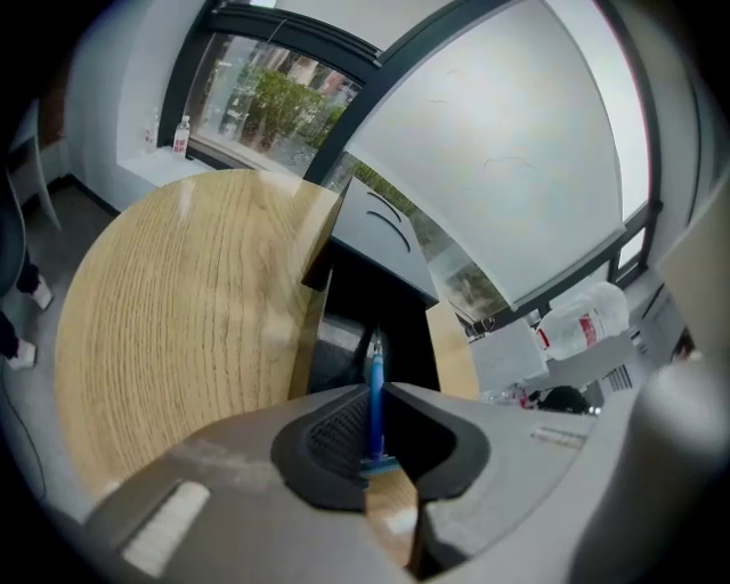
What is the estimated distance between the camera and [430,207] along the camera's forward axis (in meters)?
0.736

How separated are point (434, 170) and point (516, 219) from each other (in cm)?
51.8

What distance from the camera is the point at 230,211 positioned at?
172mm

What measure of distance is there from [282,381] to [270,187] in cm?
29.4

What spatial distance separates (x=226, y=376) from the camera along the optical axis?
0.101 m

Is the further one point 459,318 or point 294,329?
point 459,318

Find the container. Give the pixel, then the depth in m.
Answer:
[388, 227], 0.239 m

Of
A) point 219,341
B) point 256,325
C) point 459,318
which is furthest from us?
point 459,318

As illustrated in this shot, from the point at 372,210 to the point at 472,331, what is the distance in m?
1.259

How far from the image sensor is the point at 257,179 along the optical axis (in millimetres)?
229

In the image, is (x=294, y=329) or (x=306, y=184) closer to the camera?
(x=294, y=329)

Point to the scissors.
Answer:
(373,371)

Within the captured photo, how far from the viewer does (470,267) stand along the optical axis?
980 millimetres

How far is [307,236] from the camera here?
0.238 meters

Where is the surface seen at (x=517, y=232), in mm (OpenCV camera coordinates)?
(819, -345, 742)

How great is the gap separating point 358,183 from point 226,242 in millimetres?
246

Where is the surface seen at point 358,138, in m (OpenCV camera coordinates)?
(-0.038, -0.622, 0.545)

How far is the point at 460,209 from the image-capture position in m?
0.722

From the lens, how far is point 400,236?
0.250m
